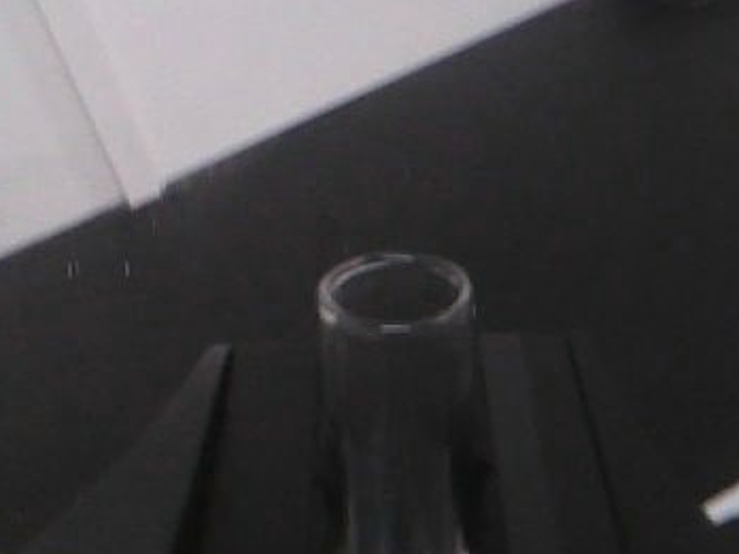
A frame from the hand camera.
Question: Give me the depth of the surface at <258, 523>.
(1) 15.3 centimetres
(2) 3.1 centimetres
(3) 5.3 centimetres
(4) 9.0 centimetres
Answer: (4) 9.0 centimetres

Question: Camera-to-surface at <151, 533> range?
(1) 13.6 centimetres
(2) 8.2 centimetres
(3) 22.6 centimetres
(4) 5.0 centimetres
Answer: (2) 8.2 centimetres

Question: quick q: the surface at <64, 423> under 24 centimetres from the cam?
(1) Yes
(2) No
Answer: (2) No

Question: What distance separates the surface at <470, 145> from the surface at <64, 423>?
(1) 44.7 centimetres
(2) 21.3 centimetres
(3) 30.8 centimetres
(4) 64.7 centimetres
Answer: (3) 30.8 centimetres

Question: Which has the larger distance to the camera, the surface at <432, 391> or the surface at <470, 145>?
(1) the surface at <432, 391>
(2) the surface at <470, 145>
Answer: (2) the surface at <470, 145>

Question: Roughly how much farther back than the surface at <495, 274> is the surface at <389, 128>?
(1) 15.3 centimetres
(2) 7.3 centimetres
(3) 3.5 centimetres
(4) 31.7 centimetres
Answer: (1) 15.3 centimetres

